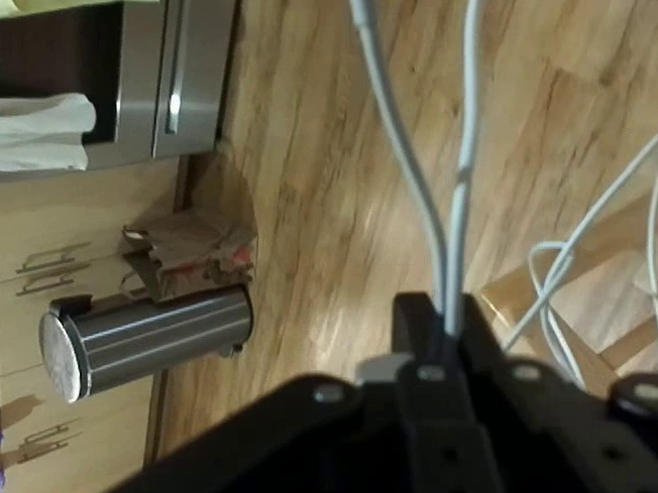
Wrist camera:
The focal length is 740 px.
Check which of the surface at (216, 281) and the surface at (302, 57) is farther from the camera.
surface at (216, 281)
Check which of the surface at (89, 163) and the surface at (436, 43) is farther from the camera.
surface at (89, 163)
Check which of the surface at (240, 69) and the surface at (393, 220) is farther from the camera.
surface at (240, 69)
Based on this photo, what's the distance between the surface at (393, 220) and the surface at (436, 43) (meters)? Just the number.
0.48
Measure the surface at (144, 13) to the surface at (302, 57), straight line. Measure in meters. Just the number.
0.46
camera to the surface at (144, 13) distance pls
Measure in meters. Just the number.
2.07
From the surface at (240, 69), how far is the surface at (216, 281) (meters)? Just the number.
0.70
